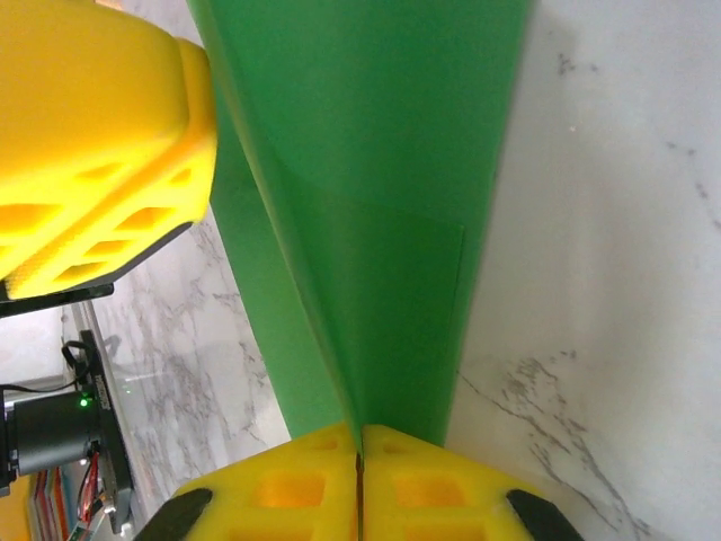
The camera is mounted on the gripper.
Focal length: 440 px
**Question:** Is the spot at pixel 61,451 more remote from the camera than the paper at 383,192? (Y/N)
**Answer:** Y

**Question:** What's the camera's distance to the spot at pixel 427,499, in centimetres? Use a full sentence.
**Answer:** The z-distance from the camera to the spot at pixel 427,499 is 7.2 centimetres.

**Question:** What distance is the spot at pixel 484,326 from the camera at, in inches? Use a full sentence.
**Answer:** Seen from the camera, the spot at pixel 484,326 lies at a depth of 3.0 inches.

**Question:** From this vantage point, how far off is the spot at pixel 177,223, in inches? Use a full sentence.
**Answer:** The spot at pixel 177,223 is at a depth of 3.6 inches.

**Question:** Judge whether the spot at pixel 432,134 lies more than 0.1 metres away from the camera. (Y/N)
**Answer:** N

